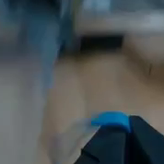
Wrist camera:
Which has the lower depth value, pixel (144, 88) or pixel (101, 25)? pixel (144, 88)
From the camera, how far is pixel (148, 36) in cm? Leave out the unit. 55.4
Is pixel (130, 148) nearer to the camera than pixel (49, 141), or the other way round? pixel (130, 148)
Estimate depth: pixel (94, 70). Report lengths in cm. Leave out the unit. 55.1
What's the distance from my viewpoint to pixel (133, 106) in cm? Leave out the unit. 45.9
Length of the straight line joining pixel (144, 88) and pixel (148, 36) in cm? Leave out the unit. 11.0
Next, the distance between pixel (130, 148) and pixel (101, 25). Report lengths in cm. Leave out the unit. 63.4
